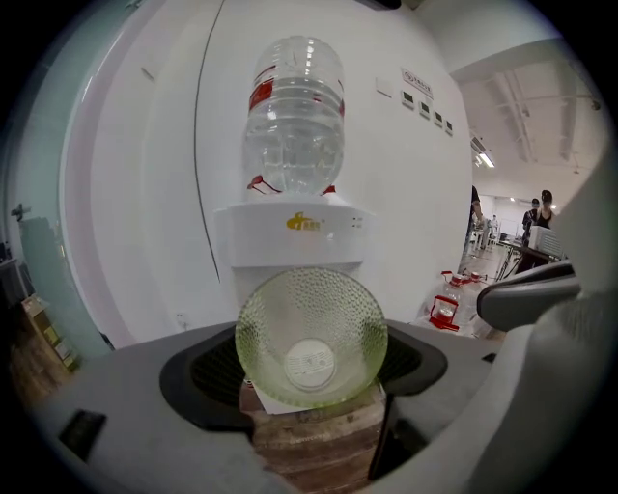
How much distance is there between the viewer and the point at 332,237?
258 mm

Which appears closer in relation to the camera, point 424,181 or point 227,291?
point 227,291

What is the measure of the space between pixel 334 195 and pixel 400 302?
2.527 feet

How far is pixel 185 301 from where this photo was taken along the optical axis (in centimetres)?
49.3

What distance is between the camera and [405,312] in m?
0.846

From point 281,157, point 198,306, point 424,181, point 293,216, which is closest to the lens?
point 293,216

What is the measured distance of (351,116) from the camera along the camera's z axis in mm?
469

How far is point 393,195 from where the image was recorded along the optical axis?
603 mm

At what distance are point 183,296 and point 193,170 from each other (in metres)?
0.503

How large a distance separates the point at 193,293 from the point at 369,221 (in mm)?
684

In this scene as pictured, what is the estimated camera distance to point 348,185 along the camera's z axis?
0.546 metres

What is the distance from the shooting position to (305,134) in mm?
250

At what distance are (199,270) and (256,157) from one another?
0.471 meters

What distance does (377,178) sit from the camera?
0.565 m

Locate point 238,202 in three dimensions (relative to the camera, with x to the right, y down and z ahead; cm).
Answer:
(-24.6, -15.7, 45.9)

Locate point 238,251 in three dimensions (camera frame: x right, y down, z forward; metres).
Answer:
(-0.120, 0.006, 0.230)

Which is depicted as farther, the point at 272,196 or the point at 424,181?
the point at 424,181
